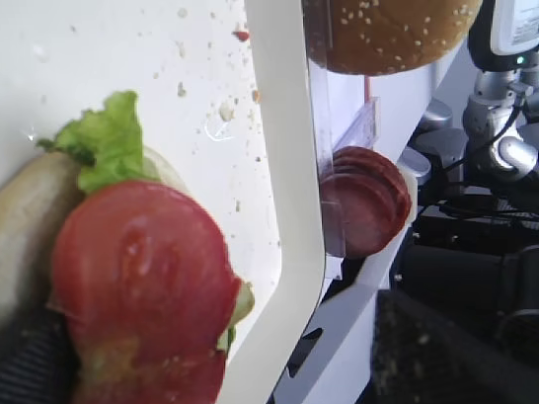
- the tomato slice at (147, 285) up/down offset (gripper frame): 11 millimetres up.
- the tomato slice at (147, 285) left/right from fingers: 20 millimetres to the left.
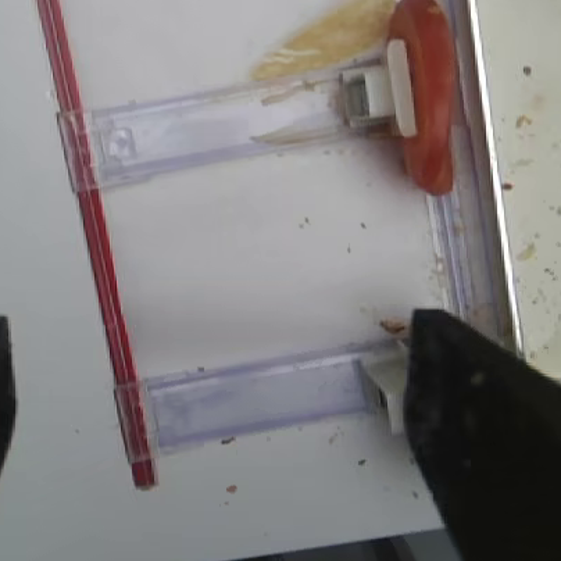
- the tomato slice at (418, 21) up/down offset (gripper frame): 39 millimetres up.
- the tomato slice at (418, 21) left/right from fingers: 85 millimetres to the right.
